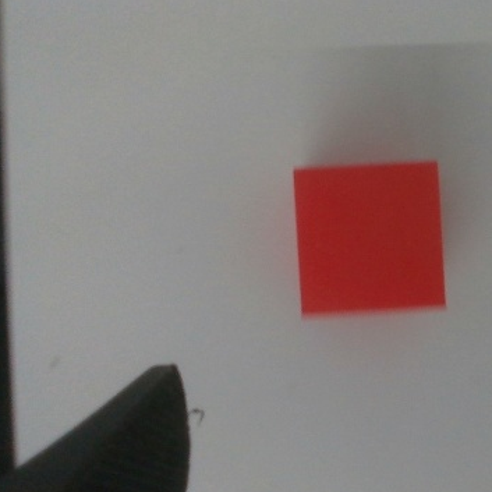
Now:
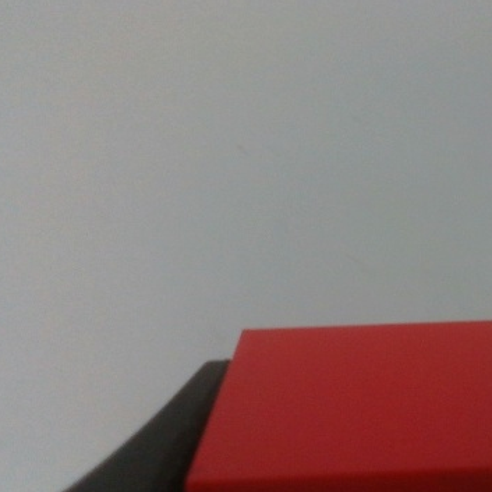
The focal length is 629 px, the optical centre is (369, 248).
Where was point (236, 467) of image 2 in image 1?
on the gripper
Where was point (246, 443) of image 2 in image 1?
on the gripper
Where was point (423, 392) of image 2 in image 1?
on the gripper
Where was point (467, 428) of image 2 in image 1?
on the gripper
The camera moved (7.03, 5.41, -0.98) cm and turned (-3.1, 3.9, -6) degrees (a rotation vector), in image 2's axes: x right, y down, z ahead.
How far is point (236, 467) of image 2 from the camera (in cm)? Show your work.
In image 1: it moves with the camera, so can't triangulate
Estimated depth ~ 8.9 cm
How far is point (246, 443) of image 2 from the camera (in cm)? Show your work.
In image 1: it moves with the camera, so can't triangulate
Estimated depth ~ 9.3 cm
